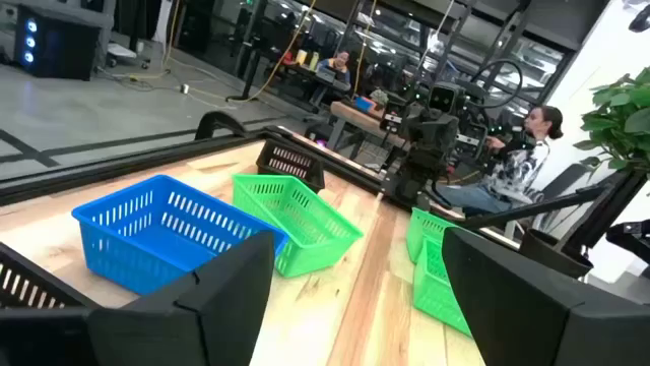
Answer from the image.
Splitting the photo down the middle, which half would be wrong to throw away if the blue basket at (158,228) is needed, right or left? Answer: Left.
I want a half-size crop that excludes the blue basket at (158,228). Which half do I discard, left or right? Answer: Left.
